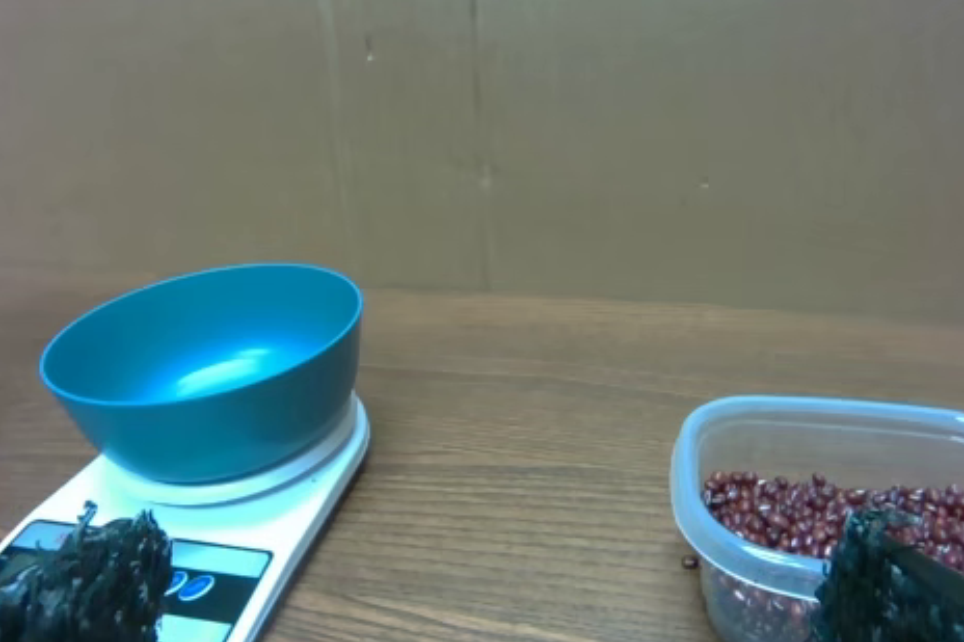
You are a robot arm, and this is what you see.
Sideways distance, fingertips to the blue bowl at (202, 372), in cm? No need to be exact. Positive means left.
20
From the jaws, how far left or right is the white scale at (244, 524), in cm? No need to be exact. Use signs: + is left.
13
Quick check: fingertips to the white scale, along the approach axis, how far, in cm? No need to be exact.
19
how far ahead along the gripper direction is the blue bowl
Give it in cm. No need to be exact.
31
